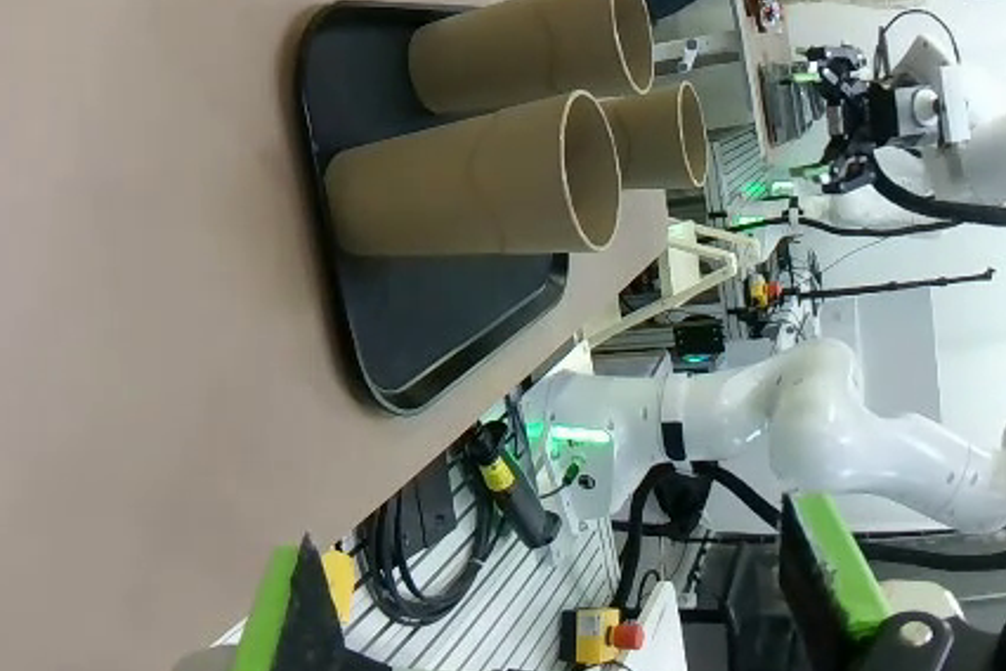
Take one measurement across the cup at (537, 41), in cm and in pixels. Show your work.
Physical span ~ 16.3 cm
Endpoints: (410, 56), (649, 29)
Span in the image = sqrt((649 - 410)**2 + (56 - 29)**2) = 241 px
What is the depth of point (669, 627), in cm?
129.0
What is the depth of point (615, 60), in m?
0.513
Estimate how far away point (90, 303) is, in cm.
31.5
